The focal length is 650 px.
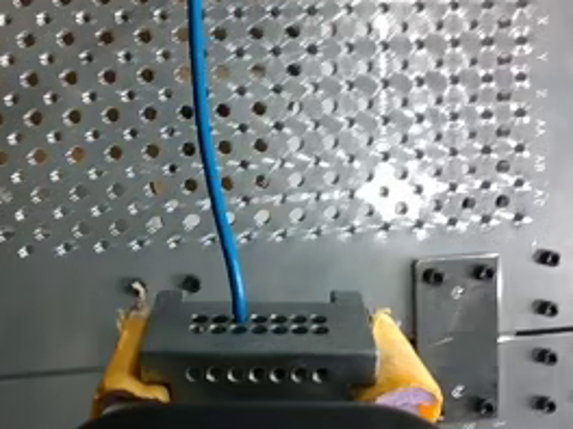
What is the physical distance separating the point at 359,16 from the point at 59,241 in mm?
205

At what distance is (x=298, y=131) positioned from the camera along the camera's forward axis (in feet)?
1.20

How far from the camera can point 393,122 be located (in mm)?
375

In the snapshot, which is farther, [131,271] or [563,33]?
[563,33]

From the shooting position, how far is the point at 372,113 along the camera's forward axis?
37.2cm

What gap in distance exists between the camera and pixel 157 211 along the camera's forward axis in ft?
1.17

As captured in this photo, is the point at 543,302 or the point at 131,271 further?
the point at 543,302

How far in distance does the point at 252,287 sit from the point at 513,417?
0.18 m

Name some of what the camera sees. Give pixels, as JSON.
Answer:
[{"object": "connector", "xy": [259, 347]}, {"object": "blue cable", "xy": [211, 152]}]

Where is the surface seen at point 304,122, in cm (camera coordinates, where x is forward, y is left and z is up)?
(36.7, -1.0, 5.1)

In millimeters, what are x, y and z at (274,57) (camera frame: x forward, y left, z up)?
(360, 7, 85)

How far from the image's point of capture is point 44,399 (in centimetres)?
35.6

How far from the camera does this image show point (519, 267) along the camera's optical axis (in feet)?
1.30

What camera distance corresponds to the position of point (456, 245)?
0.39 metres

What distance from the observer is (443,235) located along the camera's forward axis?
1.269 ft

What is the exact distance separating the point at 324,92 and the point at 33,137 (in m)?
0.16

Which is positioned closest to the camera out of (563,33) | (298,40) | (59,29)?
(59,29)

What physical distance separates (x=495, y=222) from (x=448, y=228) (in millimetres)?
29
